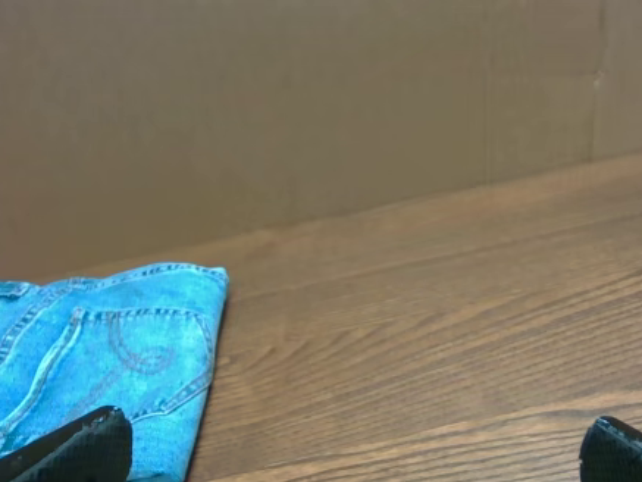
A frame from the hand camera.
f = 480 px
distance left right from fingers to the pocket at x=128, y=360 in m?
left 0.173 m

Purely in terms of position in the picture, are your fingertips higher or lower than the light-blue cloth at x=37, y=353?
lower

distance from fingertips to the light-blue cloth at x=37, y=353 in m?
0.372 m

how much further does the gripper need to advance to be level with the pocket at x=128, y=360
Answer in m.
0.217 m

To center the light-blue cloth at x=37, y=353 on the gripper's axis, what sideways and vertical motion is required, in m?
left 0.251 m and down 0.151 m

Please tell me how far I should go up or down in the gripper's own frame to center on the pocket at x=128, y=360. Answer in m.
down 0.149 m

